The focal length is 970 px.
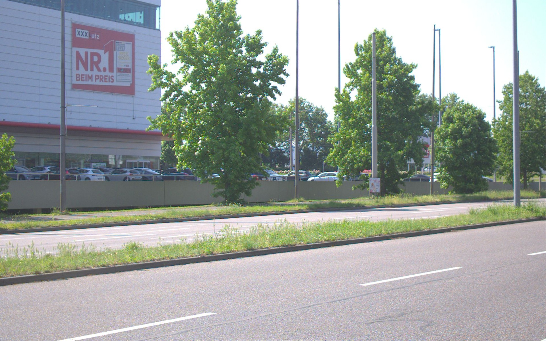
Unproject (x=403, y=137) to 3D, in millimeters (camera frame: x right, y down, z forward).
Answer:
(8050, -1823, 59468)

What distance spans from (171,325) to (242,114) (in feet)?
122

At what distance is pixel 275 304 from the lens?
11136 mm

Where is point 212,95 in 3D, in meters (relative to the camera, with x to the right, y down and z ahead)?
(-2.83, -3.37, 46.50)

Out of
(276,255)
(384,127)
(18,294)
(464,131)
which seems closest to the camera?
(18,294)

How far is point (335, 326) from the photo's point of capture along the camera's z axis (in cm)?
968

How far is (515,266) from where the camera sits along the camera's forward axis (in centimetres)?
1575

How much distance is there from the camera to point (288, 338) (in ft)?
29.4

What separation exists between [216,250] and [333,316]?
5937 millimetres

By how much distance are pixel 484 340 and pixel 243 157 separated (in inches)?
1439

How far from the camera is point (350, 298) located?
11635mm

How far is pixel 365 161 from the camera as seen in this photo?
58.3 metres

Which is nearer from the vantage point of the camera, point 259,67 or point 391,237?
point 391,237

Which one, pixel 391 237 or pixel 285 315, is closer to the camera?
pixel 285 315

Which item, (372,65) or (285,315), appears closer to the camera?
(285,315)

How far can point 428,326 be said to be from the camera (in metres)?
9.75

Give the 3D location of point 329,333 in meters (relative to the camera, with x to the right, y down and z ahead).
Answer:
(0.55, 1.57, 9.22)

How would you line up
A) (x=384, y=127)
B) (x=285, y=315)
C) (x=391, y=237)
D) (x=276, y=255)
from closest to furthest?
(x=285, y=315) → (x=276, y=255) → (x=391, y=237) → (x=384, y=127)

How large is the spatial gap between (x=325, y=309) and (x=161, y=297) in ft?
7.02

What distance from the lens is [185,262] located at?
49.6 feet

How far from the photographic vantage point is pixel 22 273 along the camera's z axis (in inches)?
507

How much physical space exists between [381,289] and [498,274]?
272cm

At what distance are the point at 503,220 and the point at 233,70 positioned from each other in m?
22.1
